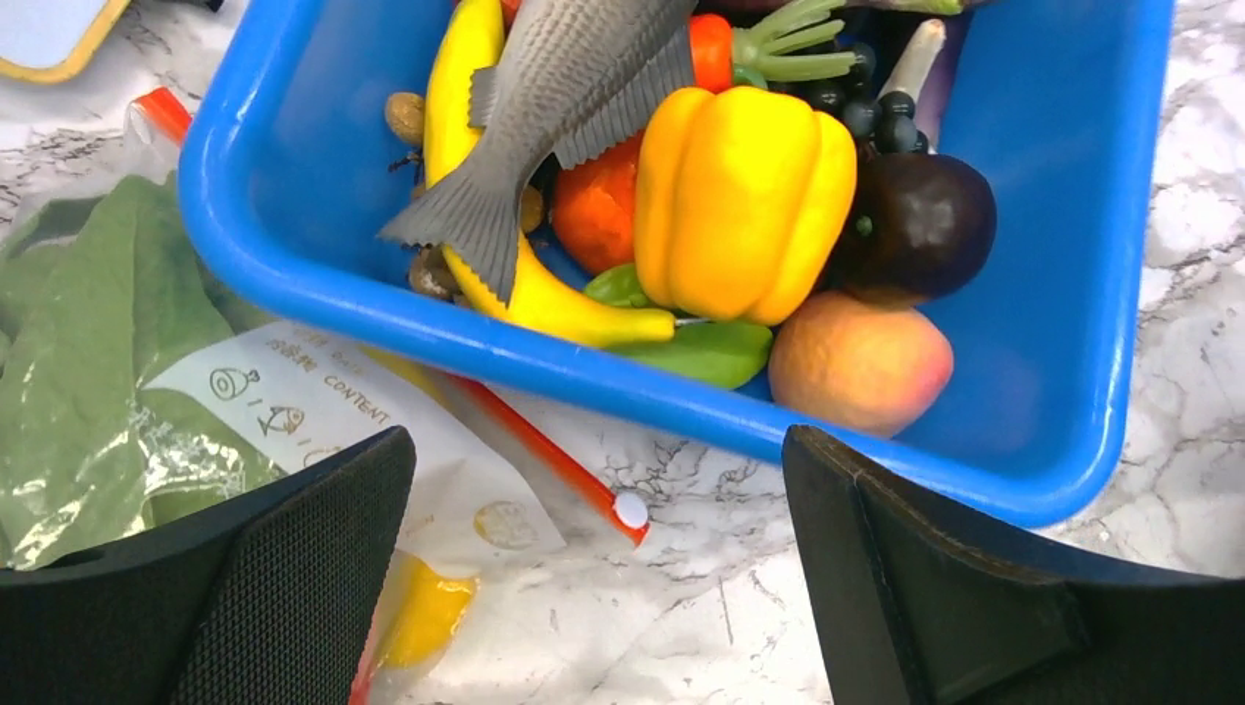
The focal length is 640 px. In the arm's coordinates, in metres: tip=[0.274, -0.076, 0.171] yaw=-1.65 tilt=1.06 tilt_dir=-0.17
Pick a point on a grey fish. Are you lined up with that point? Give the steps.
Grey fish: at (593, 65)
Spot straight below the gripper: (564, 454)
Error right in the image ≈ 0.006 m
Error up in the image ≈ 0.145 m
Image right, in the arm's axes = (cos(yaw), sin(yaw)) = (cos(-1.65), sin(-1.65)) = (-0.079, -0.997)
Image up, in the arm's axes = (-sin(yaw), cos(yaw)) = (0.997, -0.079)
Move = error right × image right + error up × image up = 0.006 × (-0.079, -0.997) + 0.145 × (0.997, -0.079) = (0.144, -0.017) m
Target = tip + move = (0.274, -0.076) + (0.144, -0.017) = (0.418, -0.093) m
Length of the move = √(0.144² + (-0.017)²) = 0.145 m
Lined up (within 0.02 m)? 0.145 ≥ 0.02, so no
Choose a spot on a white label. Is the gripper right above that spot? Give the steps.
White label: at (287, 381)
Spot straight below the gripper: (564, 454)
Error right in the image ≈ -0.092 m
Error up in the image ≈ 0.022 m
Image right, in the arm's axes = (cos(yaw), sin(yaw)) = (cos(-1.65), sin(-1.65)) = (-0.079, -0.997)
Image up, in the arm's axes = (-sin(yaw), cos(yaw)) = (0.997, -0.079)
Move = error right × image right + error up × image up = -0.092 × (-0.079, -0.997) + 0.022 × (0.997, -0.079) = (0.029, 0.090) m
Target = tip + move = (0.274, -0.076) + (0.029, 0.090) = (0.303, 0.014) m
Length of the move = √(0.029² + 0.090²) = 0.095 m
Lined up (within 0.02 m)? 0.095 ≥ 0.02, so no
